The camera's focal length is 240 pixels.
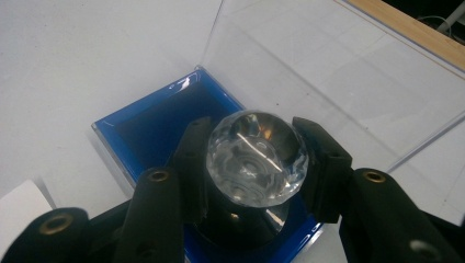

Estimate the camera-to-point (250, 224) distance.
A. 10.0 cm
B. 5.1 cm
A
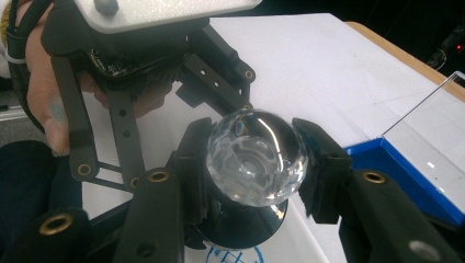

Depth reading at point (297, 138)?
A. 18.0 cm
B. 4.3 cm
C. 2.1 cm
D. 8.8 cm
D
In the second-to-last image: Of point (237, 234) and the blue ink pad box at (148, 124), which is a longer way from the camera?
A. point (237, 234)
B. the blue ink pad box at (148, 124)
B
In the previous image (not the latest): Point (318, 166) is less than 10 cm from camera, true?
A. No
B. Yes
B
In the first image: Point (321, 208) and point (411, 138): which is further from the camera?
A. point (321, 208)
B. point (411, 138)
B
